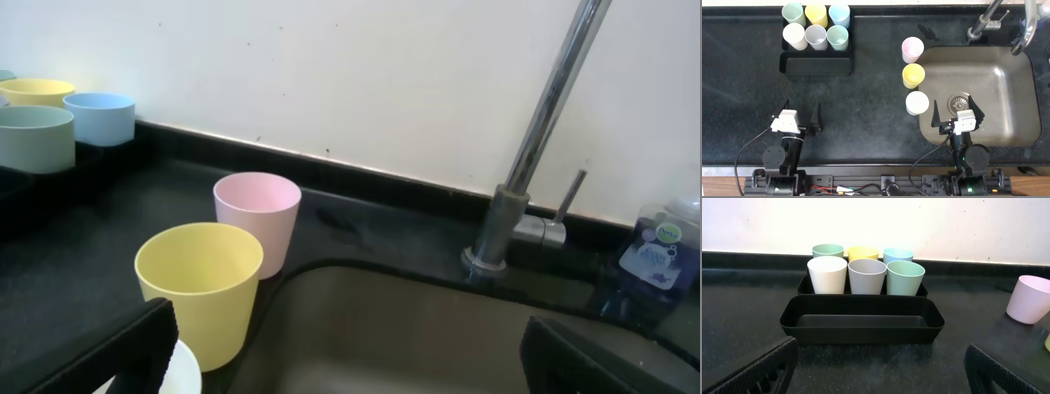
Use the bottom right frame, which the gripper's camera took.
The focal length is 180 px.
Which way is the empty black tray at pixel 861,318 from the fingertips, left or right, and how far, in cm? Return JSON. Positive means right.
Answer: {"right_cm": -3.5}
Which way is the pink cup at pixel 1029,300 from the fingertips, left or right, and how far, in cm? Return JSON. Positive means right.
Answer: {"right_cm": 30.3}
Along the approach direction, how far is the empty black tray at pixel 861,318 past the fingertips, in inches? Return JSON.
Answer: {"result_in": 8.6}
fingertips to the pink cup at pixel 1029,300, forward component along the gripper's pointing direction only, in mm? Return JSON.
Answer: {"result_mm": 263}
